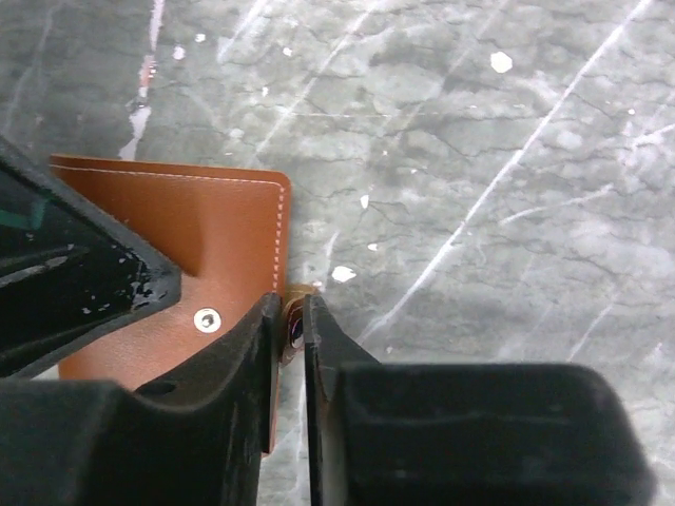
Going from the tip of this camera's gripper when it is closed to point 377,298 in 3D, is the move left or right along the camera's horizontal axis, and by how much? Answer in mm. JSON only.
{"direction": "right", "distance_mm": 30}

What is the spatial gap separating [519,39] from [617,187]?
70mm

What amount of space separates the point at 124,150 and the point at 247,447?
116 millimetres

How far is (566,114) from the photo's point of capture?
174 mm

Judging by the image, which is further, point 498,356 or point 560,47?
point 498,356

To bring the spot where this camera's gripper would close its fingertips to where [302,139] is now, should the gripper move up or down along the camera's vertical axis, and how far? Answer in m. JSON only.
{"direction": "up", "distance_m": 0.058}

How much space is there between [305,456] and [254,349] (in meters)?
0.12

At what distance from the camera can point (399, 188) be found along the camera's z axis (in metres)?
0.17

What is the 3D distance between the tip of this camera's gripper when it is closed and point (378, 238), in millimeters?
46

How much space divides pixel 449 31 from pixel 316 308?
107 mm

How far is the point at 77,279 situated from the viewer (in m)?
0.11

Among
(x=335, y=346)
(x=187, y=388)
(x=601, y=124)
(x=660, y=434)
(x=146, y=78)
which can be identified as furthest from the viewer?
(x=660, y=434)

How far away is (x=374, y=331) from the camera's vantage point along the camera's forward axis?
0.605 feet

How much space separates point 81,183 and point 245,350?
91 mm

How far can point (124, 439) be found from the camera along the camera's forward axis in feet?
0.12

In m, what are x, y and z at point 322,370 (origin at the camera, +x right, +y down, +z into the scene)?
(-0.003, 0.021, 0.084)

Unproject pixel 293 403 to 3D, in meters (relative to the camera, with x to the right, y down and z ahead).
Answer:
(-0.018, 0.062, 0.187)

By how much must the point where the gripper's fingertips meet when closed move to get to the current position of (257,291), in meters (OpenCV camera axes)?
(-0.013, -0.005, 0.009)

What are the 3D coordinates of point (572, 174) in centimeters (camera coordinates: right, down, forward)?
(9.0, -3.0, 18.0)

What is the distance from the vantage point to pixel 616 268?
7.61 inches

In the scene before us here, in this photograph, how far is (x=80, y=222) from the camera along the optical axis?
10.7cm

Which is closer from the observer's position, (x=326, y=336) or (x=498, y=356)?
(x=326, y=336)

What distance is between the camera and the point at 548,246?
18.6 cm

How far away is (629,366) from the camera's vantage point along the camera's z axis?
20.7 centimetres

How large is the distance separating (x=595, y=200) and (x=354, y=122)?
0.329 ft

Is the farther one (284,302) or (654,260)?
(654,260)

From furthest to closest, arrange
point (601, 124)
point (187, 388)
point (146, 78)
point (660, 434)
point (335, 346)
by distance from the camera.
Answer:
point (660, 434), point (601, 124), point (146, 78), point (335, 346), point (187, 388)
